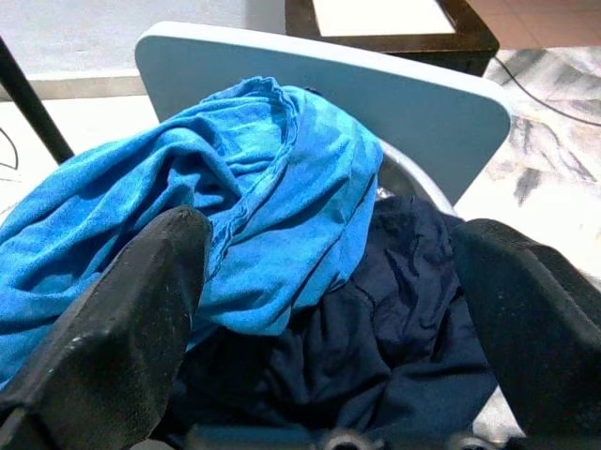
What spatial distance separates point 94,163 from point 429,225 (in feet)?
0.739

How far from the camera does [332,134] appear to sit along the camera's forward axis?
28.1 cm

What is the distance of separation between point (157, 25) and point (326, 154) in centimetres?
25.2

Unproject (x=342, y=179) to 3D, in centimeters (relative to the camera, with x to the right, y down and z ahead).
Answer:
(2.8, -2.8, 26.2)

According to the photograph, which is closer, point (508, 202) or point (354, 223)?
point (354, 223)

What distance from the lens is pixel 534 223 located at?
1031 mm

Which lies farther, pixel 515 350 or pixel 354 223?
pixel 354 223

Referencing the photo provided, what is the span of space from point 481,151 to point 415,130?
6.7 centimetres

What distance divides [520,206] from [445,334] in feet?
3.193

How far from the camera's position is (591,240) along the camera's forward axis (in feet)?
3.297

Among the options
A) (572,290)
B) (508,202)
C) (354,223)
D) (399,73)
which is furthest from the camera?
(508,202)

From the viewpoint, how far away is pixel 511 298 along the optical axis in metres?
0.078

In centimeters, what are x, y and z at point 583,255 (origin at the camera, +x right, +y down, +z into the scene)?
(73.3, 9.1, 97.9)

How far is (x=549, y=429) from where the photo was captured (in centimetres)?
6.8

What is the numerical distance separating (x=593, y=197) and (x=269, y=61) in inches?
44.70

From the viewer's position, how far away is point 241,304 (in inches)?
8.35

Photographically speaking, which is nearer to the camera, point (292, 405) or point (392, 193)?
point (292, 405)

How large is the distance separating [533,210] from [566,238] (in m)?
0.108

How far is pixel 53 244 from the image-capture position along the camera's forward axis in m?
0.178

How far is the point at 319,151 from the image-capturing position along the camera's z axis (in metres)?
0.265

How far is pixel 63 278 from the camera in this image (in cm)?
17.6

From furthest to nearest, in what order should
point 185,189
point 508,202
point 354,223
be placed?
point 508,202
point 354,223
point 185,189

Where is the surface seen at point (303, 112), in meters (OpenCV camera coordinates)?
(0.001, -0.078, 0.272)
